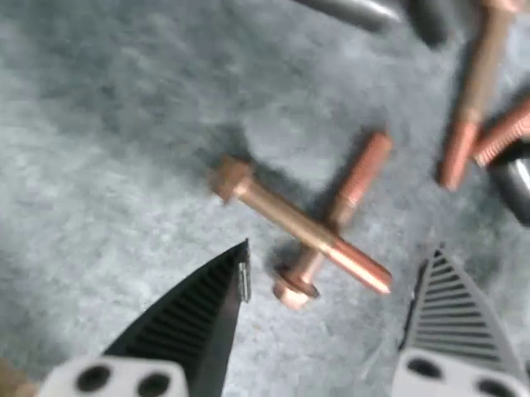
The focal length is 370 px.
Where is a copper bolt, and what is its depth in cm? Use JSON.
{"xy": [233, 179], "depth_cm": 12.8}
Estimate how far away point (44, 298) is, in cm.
14.1
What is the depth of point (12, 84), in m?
0.120
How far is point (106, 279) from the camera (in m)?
0.144
